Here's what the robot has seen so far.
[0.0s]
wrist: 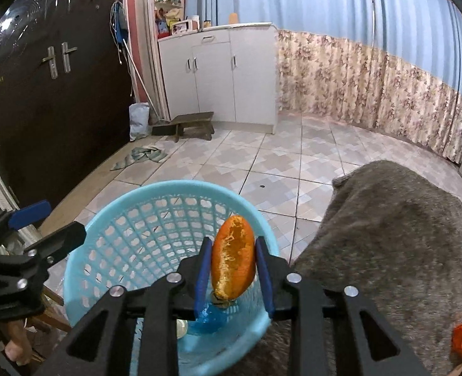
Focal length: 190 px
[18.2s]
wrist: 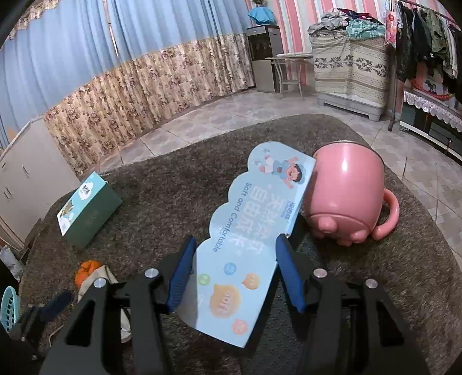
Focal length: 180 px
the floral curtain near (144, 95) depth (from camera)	1805 mm
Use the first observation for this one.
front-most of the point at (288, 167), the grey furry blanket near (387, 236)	the grey furry blanket near (387, 236)
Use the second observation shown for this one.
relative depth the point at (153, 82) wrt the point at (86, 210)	1596 mm
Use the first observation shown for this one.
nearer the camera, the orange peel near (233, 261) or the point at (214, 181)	the orange peel near (233, 261)
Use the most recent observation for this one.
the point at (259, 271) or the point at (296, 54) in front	the point at (259, 271)
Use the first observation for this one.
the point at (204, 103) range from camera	1534 mm
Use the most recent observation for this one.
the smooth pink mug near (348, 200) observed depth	111 mm
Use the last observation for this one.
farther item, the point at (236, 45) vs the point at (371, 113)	the point at (236, 45)
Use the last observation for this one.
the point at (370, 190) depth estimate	105 mm
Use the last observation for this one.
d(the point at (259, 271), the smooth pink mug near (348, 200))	79 mm
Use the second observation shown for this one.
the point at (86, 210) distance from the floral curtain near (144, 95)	2124 mm
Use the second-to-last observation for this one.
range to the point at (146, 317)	50 mm
